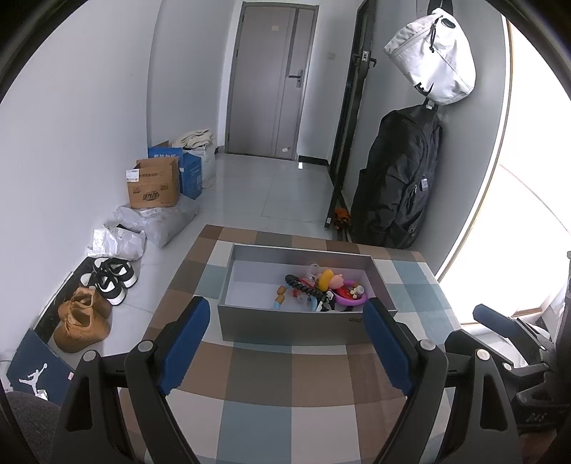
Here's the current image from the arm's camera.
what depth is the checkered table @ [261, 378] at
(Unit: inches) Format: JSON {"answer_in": 7.3}
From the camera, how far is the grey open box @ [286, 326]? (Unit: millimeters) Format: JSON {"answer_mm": 199}
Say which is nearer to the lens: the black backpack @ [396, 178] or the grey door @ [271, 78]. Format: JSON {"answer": "black backpack"}
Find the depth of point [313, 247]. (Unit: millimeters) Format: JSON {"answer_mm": 383}
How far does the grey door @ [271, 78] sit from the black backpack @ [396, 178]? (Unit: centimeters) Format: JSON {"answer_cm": 217.1}
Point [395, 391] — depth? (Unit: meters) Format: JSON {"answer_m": 0.177}
